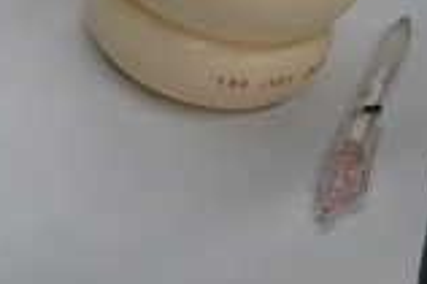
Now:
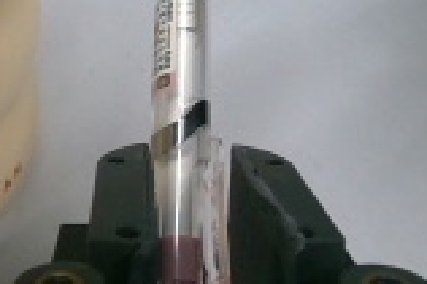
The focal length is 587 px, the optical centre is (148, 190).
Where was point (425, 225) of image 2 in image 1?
out of view
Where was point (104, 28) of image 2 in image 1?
[352, 20]
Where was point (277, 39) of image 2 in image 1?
out of view
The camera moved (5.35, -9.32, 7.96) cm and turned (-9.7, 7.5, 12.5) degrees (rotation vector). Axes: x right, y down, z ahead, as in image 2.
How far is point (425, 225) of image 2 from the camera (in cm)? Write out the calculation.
In image 1: out of view, so can't triangulate
Estimated depth ~ 17.8 cm
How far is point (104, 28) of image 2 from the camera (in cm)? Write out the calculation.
In image 1: (352, 20)
Lens distortion: small
With the camera's turn undone = (352, 20) rotated by (9.7, -7.5, -12.5) degrees = (227, -121)
Shift in y = -121 - 28 = -149 px
Pixels from centre = -121 - 190 = -311 px
Depth = (focal length * move down - pixels from centre * move ahead) / shift = (587 * (-9.32) - (-311) * 7.96) / (-149) = (-5470.84 - (-2475.56)) / (-149) = -2995.28 / (-149) = 20.1 cm
